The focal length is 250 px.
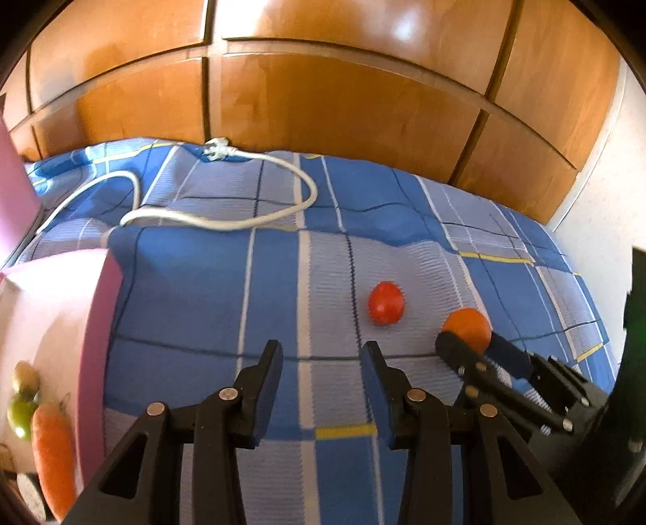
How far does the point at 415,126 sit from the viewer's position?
0.931 feet

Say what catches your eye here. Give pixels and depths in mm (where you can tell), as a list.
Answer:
- bedspread (202, 291): 160 mm
- white wall (598, 194)
- carrot (53, 448)
- pink box (97, 331)
- orange (468, 328): 145 mm
- tomato (386, 304): 162 mm

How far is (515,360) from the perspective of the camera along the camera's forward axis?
0.124 metres

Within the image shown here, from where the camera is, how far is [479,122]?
266 mm

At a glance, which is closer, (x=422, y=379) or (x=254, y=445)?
(x=254, y=445)

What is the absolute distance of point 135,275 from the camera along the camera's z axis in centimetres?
15.4

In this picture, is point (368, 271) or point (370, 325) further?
point (368, 271)

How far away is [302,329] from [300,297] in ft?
0.078

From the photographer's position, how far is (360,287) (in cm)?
18.5

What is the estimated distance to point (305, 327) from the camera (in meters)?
0.162

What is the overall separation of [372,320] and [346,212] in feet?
0.384

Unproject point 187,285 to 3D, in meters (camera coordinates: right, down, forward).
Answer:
(-0.095, 0.003, 0.159)

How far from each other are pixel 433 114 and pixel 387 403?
36.6 centimetres

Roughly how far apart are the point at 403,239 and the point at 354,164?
0.136 m

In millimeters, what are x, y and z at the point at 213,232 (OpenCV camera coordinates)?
(-83, -37, 176)

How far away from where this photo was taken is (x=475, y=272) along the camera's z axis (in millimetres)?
225

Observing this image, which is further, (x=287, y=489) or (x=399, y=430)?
(x=287, y=489)

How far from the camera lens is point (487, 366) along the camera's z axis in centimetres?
10.6
